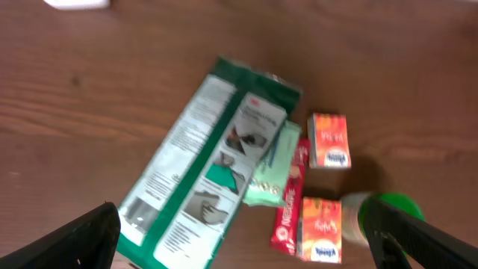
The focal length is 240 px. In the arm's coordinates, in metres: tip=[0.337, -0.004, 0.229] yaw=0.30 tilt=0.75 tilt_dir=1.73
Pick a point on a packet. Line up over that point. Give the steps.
Packet: at (178, 208)
Going straight down, the gripper lands at: (215, 215)
Error right in the image ~ -0.044 m
Error up in the image ~ 0.007 m
Image right, in the arm's axes = (cos(yaw), sin(yaw)) = (cos(0.30), sin(0.30)) = (0.955, 0.296)
Image up, in the arm's axes = (-sin(yaw), cos(yaw)) = (-0.296, 0.955)
Move = error right * image right + error up * image up = -0.044 * (0.955, 0.296) + 0.007 * (-0.296, 0.955) = (-0.044, -0.006) m
New position = tip + move = (0.337, -0.004) + (-0.044, -0.006) = (0.293, -0.010) m
Length of the move = sqrt((-0.044)**2 + (-0.006)**2) = 0.044 m
Lined up before moving (within 0.02 m)? 0.044 >= 0.02, so no
